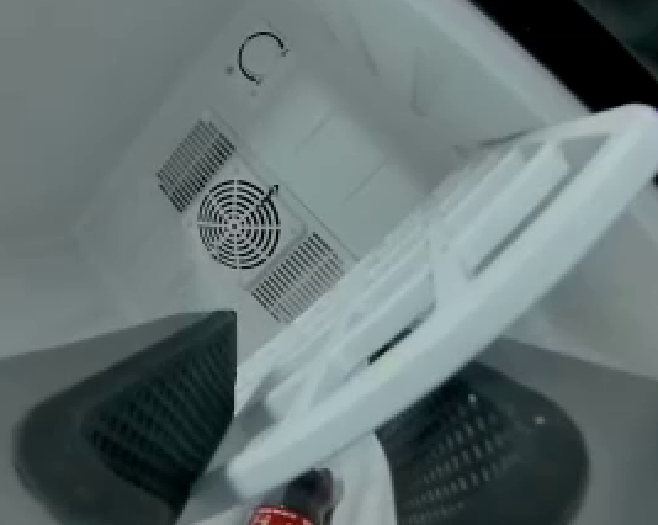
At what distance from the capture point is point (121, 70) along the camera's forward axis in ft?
0.743

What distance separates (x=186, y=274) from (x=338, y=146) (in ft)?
0.628

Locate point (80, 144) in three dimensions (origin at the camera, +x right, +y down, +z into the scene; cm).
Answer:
(-21.0, -8.6, 26.2)

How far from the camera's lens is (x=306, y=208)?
30.5 cm

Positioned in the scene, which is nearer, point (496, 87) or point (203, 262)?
point (496, 87)

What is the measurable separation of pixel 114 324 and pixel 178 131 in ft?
0.672

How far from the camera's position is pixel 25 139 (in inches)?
8.28

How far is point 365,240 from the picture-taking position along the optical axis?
30.5 cm

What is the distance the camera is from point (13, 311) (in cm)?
27.4

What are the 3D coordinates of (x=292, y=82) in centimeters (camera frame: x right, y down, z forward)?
(-3.0, -14.3, 27.3)

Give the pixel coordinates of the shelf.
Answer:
(607,158)

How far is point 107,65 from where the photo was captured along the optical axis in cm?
21.1

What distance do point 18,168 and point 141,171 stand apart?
4.54 inches

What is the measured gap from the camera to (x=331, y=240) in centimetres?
31.1

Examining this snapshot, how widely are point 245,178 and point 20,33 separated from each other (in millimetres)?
201

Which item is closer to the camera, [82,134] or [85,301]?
[82,134]

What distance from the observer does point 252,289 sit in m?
0.341
